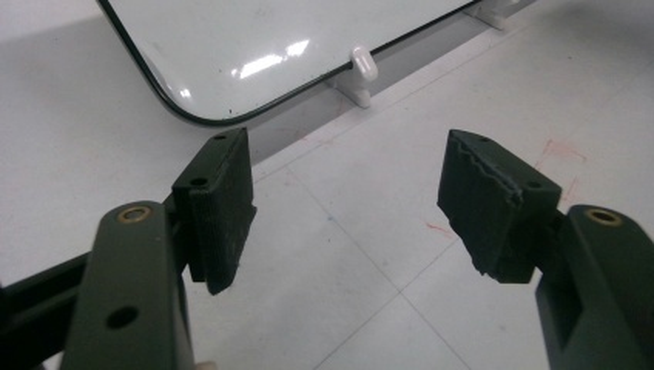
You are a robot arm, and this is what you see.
The point at (546, 221) further away than the point at (286, 309)?
No

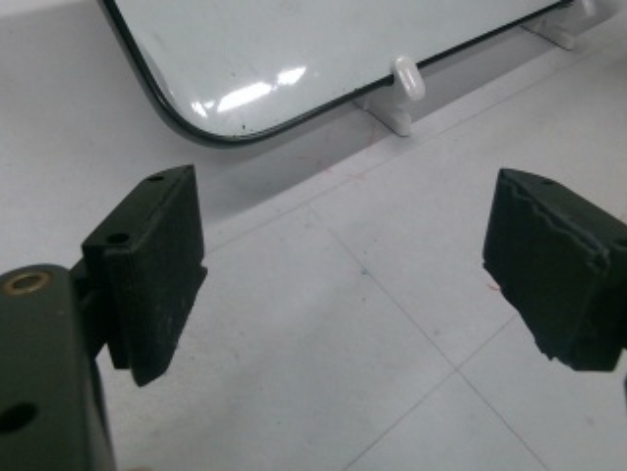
The point at (424, 444) further away than the point at (398, 126)?
No

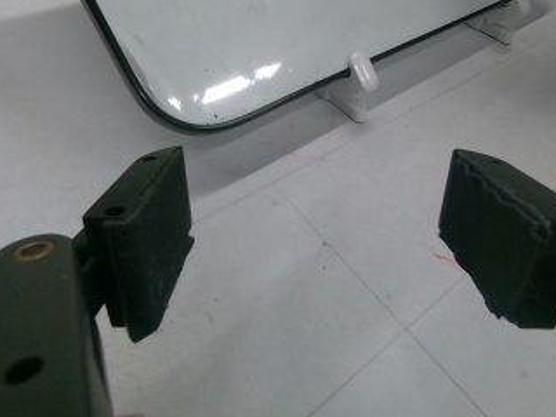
The point at (374, 398) further away than the point at (553, 171)?
No

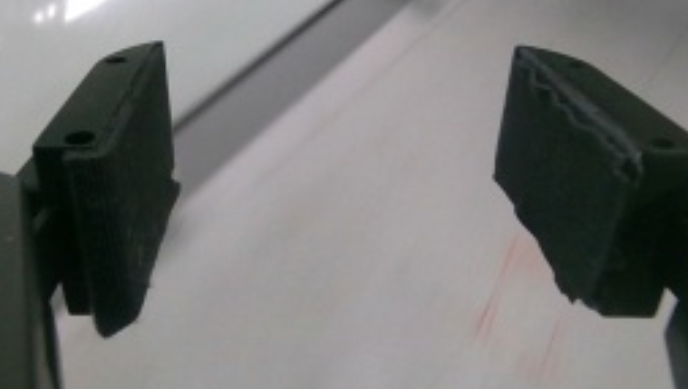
The point at (556, 178) further away than the point at (460, 352)?
No

